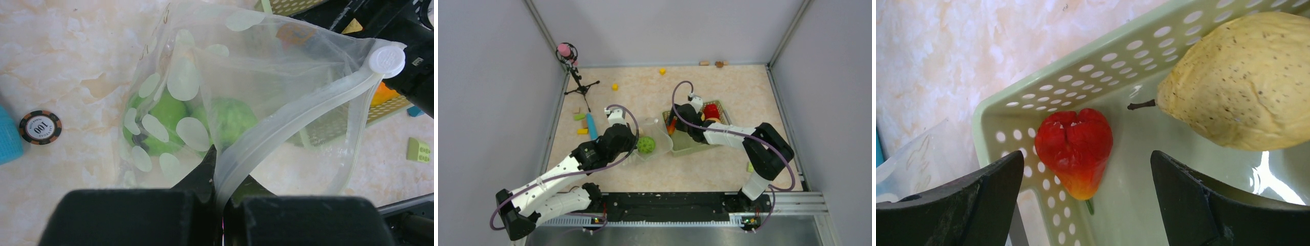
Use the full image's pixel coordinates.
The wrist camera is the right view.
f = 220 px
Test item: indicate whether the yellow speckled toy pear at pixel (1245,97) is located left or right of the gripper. Hmm, right.
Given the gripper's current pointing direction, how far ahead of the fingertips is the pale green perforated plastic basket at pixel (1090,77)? About 3.8 cm along the axis.
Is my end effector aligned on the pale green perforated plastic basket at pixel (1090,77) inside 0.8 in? nope
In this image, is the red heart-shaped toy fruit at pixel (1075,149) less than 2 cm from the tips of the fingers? yep
